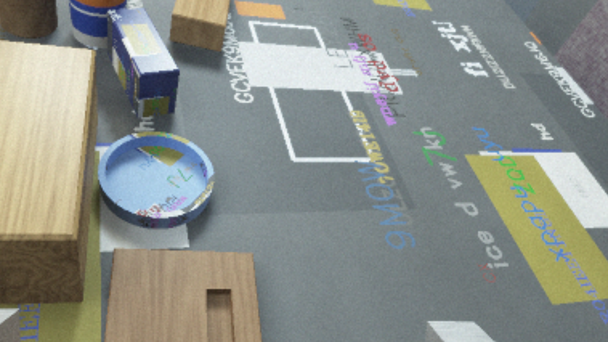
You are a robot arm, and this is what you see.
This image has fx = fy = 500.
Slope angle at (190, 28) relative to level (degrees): 89
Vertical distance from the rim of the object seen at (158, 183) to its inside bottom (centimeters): 0.7
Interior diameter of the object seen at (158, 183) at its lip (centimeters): 4.6
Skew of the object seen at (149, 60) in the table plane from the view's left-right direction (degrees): 60
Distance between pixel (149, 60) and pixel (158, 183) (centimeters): 6.2
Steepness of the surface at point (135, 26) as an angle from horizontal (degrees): 0
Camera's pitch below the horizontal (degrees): 44
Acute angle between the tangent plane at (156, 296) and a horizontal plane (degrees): 0
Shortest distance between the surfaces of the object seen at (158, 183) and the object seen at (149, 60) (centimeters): 1.8
